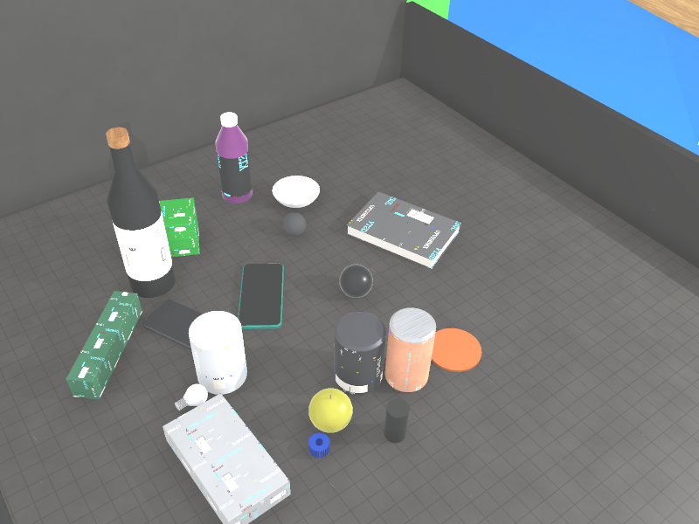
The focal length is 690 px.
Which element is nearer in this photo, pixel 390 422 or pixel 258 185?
pixel 390 422

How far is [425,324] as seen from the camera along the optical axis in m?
0.977

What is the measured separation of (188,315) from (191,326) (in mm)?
156

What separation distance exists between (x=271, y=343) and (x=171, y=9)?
67.4 cm

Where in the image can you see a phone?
(261, 296)

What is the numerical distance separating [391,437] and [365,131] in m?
0.798

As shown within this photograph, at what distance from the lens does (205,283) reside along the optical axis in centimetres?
119.8

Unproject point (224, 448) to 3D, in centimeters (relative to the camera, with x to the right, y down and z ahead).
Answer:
(-16.5, 24.8, 92.2)

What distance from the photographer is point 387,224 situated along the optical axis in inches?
50.72

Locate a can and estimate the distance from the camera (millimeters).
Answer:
[410, 349], 968 millimeters

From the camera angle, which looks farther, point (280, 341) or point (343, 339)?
point (280, 341)

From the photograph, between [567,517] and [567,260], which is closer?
[567,517]

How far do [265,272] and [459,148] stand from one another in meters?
0.559

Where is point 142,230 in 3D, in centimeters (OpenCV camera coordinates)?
(-31.9, -4.9, 107.1)

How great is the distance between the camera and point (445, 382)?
3.463 ft

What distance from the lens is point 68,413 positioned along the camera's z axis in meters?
1.000

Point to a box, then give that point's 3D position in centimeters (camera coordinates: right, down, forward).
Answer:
(104,346), at (-36.6, 12.6, 103.5)

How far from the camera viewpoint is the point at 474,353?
1.093 meters

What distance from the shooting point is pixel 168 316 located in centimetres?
112.9

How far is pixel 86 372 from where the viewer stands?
3.279 ft
